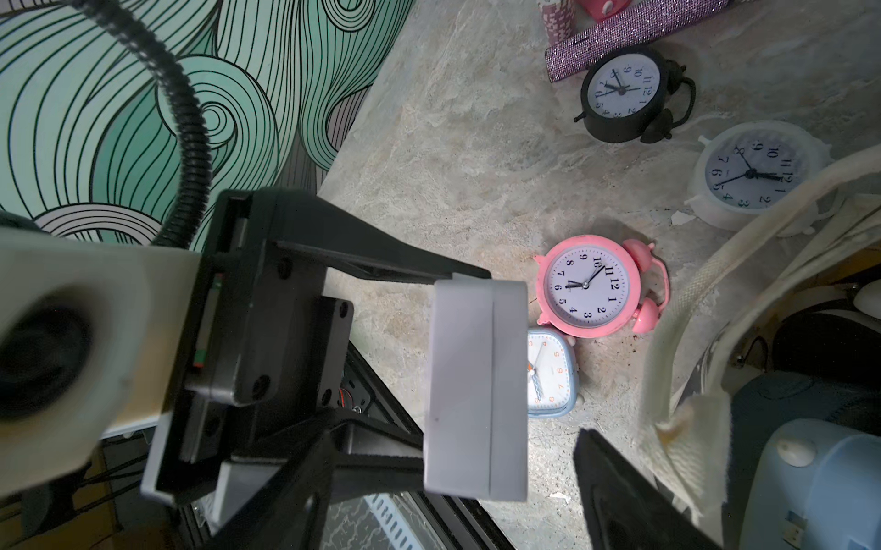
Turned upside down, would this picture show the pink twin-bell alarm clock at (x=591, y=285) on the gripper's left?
Yes
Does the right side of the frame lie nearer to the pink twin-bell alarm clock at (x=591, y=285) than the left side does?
Yes
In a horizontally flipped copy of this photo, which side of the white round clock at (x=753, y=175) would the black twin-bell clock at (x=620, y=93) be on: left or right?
Right
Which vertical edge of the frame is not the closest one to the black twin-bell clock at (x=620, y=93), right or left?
Left
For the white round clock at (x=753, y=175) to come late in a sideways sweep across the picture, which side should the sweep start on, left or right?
Left
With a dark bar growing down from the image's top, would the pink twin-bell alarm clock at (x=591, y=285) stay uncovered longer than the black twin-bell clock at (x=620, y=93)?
Yes
